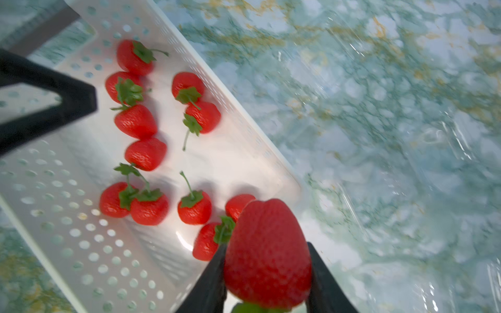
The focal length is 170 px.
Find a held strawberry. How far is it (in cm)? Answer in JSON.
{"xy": [268, 243], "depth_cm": 7.5}
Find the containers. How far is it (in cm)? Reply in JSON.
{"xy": [457, 141], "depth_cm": 27.3}
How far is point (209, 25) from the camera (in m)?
0.270
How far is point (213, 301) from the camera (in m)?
0.068
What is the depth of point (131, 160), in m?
0.211
